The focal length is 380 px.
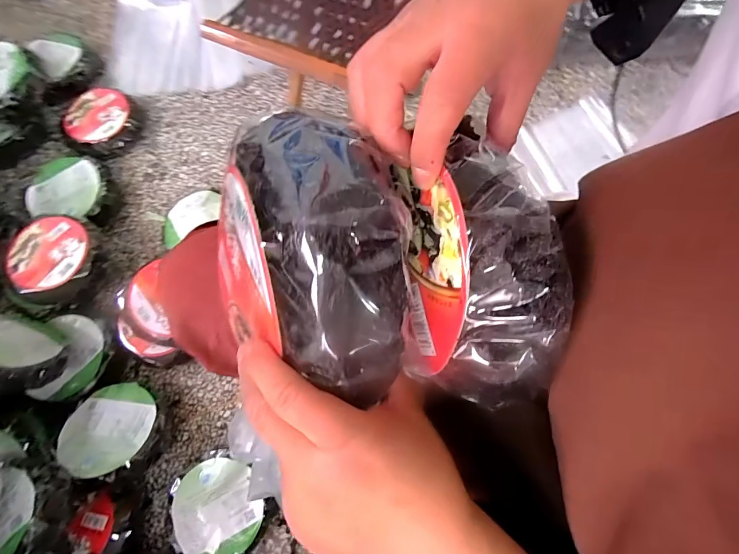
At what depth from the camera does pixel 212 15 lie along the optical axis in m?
1.097

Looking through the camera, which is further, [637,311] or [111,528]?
[111,528]

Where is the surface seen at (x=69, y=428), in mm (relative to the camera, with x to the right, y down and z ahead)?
(-509, 258, 648)

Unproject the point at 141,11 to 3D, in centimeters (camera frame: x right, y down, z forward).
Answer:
(-61.8, -71.8, 104.9)

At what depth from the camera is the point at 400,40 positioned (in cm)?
16.9

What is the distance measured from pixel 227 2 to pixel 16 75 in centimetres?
58.4

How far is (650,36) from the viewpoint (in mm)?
248

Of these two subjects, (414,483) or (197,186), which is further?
(197,186)

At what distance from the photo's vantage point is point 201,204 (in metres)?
0.794

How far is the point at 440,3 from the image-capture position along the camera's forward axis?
172 millimetres

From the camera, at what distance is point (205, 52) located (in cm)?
96.4

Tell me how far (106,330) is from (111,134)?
17.86 inches

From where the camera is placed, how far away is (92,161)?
33.25 inches

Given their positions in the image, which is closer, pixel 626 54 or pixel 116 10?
pixel 626 54

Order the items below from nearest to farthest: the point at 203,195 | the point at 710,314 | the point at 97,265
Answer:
the point at 710,314 < the point at 97,265 < the point at 203,195

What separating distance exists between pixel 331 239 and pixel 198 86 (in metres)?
1.058

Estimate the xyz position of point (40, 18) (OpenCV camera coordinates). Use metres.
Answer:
(-0.916, -0.720, 1.080)

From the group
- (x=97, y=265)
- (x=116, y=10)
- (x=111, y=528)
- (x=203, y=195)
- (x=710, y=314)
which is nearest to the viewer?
(x=710, y=314)

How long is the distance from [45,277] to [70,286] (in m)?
0.043

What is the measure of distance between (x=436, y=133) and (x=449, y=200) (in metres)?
0.030

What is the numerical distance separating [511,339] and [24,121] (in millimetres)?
1200

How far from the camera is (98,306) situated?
0.812 m

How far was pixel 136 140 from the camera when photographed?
92.7 cm
